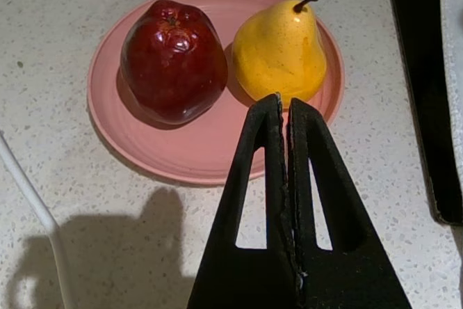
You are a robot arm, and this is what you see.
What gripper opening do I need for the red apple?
The red apple: about 6.2 cm.
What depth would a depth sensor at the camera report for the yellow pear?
27.8 cm from the camera.
